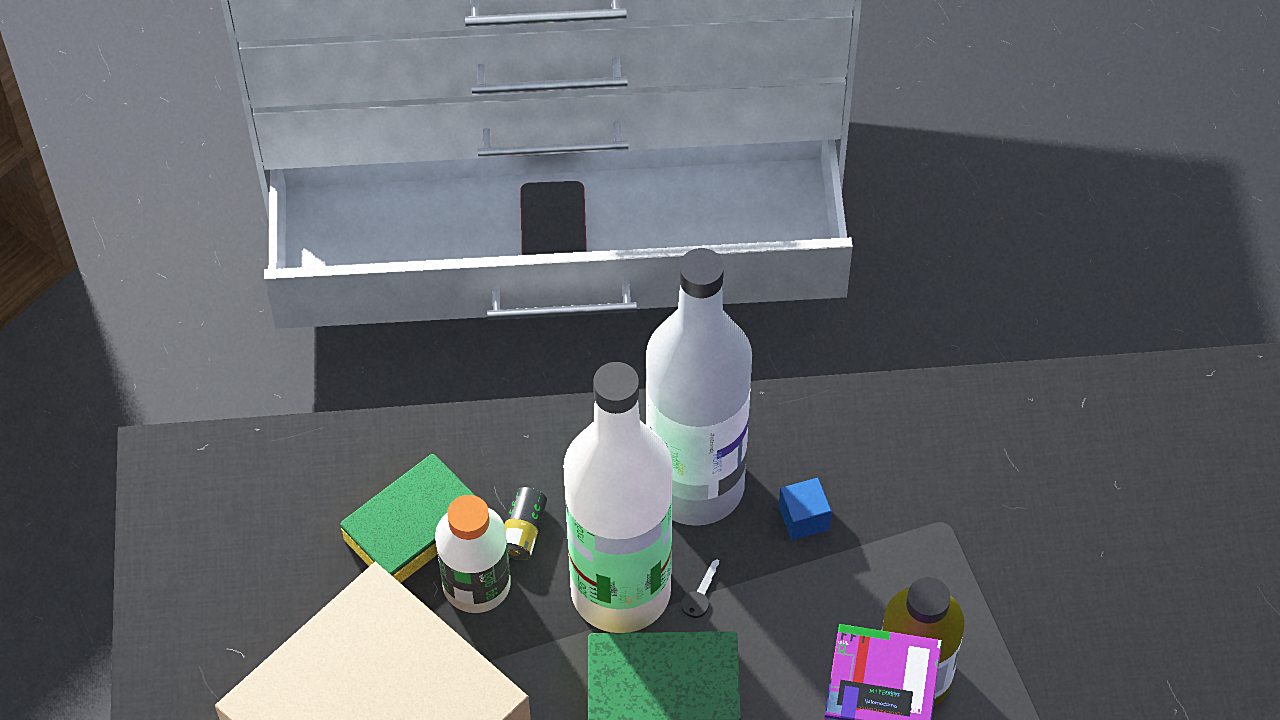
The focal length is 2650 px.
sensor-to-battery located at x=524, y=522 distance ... 201 cm.
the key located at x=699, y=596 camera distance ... 200 cm.
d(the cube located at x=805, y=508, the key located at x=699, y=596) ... 10 cm.
